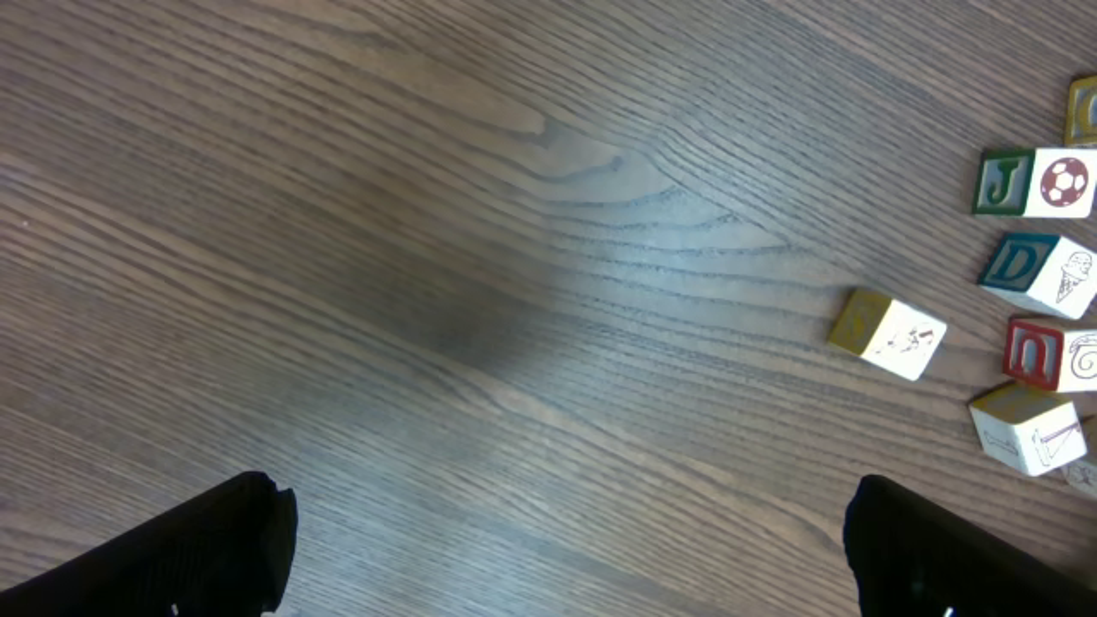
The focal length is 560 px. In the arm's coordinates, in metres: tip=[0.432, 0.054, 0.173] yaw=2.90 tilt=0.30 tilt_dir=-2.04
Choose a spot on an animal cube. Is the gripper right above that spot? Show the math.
Animal cube: pixel (885, 331)
Where the gripper would land: (523, 318)
Gap right in the image ≈ 0.163 m
Gap up in the image ≈ -0.001 m
Image right, in the arm's axes = (cos(yaw), sin(yaw)) = (cos(2.90), sin(2.90)) = (-0.971, 0.239)
Image up, in the arm's axes = (-sin(yaw), cos(yaw)) = (-0.239, -0.971)
Move = gap right × image right + gap up × image up = 0.163 × (-0.971, 0.239) + (-0.001) × (-0.239, -0.971) = (-0.158, 0.040) m
New position = tip + move = (0.432, 0.054) + (-0.158, 0.040) = (0.274, 0.094) m
Length of the move = √((-0.158)² + 0.040²) = 0.163 m
Lined up (within 0.02 m)? 0.163 ≥ 0.02, so no
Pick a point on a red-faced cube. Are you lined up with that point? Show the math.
Red-faced cube: pixel (1049, 343)
Where the gripper would land: (523, 318)
Gap right in the image ≈ 0.251 m
Gap up in the image ≈ -0.009 m
Image right, in the arm's axes = (cos(yaw), sin(yaw)) = (cos(2.90), sin(2.90)) = (-0.971, 0.239)
Image up, in the arm's axes = (-sin(yaw), cos(yaw)) = (-0.239, -0.971)
Move = gap right × image right + gap up × image up = 0.251 × (-0.971, 0.239) + (-0.009) × (-0.239, -0.971) = (-0.242, 0.069) m
New position = tip + move = (0.432, 0.054) + (-0.242, 0.069) = (0.190, 0.123) m
Length of the move = √((-0.242)² + 0.069²) = 0.252 m
Lined up (within 0.02 m)? 0.252 ≥ 0.02, so no
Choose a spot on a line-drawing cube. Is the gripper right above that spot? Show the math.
Line-drawing cube: pixel (1037, 273)
Where the gripper would land: (523, 318)
Gap right in the image ≈ 0.234 m
Gap up in the image ≈ 0.026 m
Image right, in the arm's axes = (cos(yaw), sin(yaw)) = (cos(2.90), sin(2.90)) = (-0.971, 0.239)
Image up, in the arm's axes = (-sin(yaw), cos(yaw)) = (-0.239, -0.971)
Move = gap right × image right + gap up × image up = 0.234 × (-0.971, 0.239) + 0.026 × (-0.239, -0.971) = (-0.233, 0.031) m
New position = tip + move = (0.432, 0.054) + (-0.233, 0.031) = (0.199, 0.085) m
Length of the move = √((-0.233)² + 0.031²) = 0.235 m
Lined up (within 0.02 m)? 0.235 ≥ 0.02, so no
